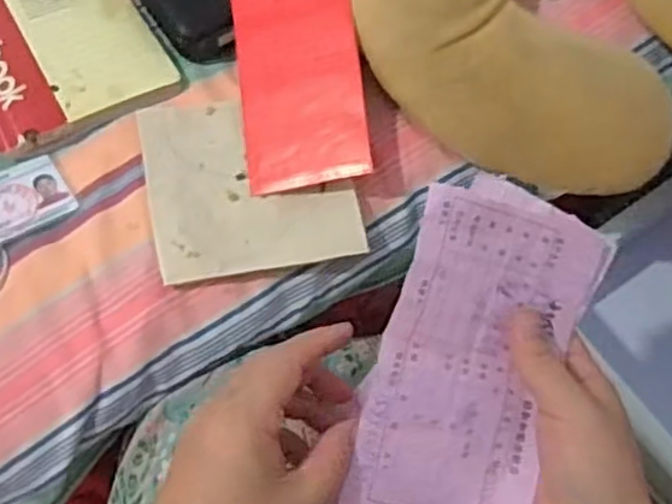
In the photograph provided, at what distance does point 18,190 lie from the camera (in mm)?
490

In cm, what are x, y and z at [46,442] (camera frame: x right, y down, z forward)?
(-18.3, 12.0, 46.0)

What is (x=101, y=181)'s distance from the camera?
19.91 inches

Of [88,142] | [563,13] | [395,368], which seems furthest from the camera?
[563,13]

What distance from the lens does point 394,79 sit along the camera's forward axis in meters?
0.506

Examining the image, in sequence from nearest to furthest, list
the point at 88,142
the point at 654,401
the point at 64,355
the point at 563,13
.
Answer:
the point at 64,355, the point at 88,142, the point at 563,13, the point at 654,401

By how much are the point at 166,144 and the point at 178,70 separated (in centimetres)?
6.4

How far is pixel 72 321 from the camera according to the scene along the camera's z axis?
0.471m

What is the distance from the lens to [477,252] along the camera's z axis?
0.369m

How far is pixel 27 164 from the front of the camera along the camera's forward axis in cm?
50.0

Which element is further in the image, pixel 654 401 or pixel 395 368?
pixel 654 401

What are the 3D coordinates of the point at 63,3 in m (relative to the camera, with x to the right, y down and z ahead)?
(-0.210, -0.193, 0.556)

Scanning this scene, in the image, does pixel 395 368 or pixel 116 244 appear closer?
pixel 395 368

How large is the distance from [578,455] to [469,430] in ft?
0.166

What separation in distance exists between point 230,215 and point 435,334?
0.193m

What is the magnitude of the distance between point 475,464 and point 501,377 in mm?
44

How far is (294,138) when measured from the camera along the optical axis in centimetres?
51.2

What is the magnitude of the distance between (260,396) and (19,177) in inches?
11.01

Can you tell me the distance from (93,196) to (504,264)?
27.9 cm

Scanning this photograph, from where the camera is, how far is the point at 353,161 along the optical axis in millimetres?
498

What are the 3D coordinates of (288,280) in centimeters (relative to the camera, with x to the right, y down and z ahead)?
(-3.3, 1.9, 50.8)

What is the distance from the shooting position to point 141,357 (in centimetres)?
47.4

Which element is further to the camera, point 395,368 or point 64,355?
point 64,355
